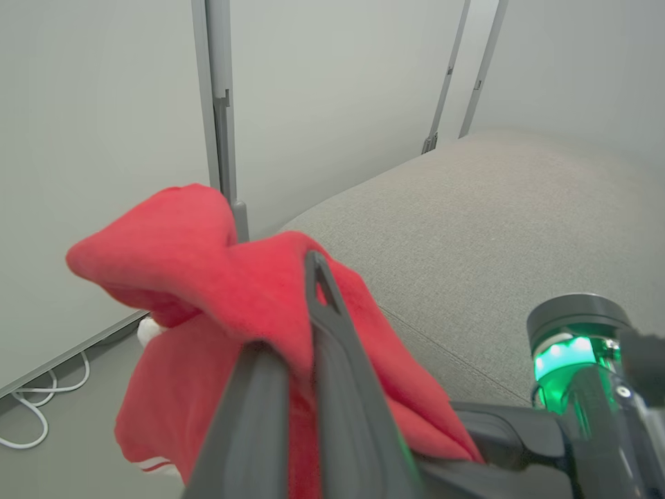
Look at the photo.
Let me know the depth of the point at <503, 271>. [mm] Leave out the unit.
469
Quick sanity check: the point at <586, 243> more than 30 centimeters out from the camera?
Yes
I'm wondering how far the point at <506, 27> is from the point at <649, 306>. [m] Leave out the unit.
1.109
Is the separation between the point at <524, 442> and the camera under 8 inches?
Yes
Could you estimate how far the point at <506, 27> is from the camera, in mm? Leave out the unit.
1157
